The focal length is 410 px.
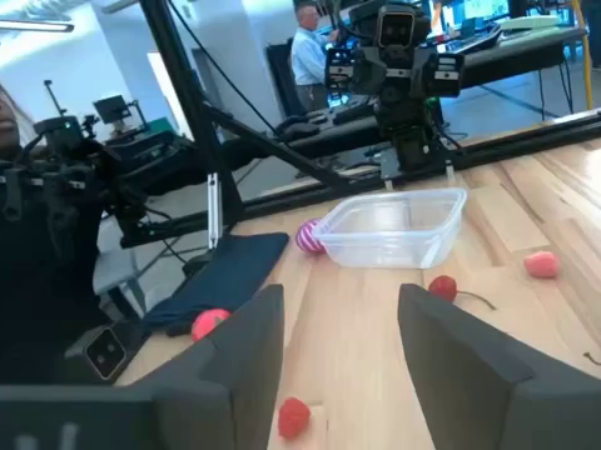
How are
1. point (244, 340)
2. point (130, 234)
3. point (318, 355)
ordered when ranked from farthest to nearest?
point (130, 234)
point (318, 355)
point (244, 340)

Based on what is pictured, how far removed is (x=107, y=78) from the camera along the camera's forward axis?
4325 mm

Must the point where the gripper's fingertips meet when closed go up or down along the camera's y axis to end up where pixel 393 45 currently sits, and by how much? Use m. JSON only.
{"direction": "up", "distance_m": 0.266}

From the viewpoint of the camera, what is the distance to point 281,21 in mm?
4391

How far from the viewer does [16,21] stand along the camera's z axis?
155.68 inches

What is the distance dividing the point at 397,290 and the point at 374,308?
0.113 ft

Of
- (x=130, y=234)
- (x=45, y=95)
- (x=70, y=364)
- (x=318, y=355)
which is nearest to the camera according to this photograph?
(x=318, y=355)

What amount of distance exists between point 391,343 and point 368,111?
87.8 centimetres

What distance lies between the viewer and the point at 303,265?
552mm

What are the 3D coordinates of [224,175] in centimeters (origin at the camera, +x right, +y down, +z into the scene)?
(-14.5, -9.5, 78.6)

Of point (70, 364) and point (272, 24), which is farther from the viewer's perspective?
point (272, 24)

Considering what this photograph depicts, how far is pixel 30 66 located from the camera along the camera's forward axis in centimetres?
409.6

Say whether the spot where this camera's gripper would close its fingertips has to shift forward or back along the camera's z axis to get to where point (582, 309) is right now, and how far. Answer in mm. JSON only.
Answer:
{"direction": "forward", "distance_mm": 213}

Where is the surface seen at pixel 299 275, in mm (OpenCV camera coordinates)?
(0, 66, 529)

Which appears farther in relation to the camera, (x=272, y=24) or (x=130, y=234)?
(x=272, y=24)

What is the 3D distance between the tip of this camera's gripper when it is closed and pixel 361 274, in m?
0.381

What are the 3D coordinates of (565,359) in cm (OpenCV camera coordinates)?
(19.0, 9.6, 28.4)

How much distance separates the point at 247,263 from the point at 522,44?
78.4cm

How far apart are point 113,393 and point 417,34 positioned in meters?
0.607

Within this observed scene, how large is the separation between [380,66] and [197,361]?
0.519 metres

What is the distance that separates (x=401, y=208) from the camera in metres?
0.540

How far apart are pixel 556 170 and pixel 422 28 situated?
11.04 inches

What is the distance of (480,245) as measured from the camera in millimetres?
460

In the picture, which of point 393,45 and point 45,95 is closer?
point 393,45

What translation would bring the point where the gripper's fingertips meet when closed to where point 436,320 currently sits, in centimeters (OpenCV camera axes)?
(1.5, 0.0, -2.6)

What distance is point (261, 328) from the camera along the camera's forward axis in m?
0.078

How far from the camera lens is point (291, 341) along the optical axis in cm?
40.5
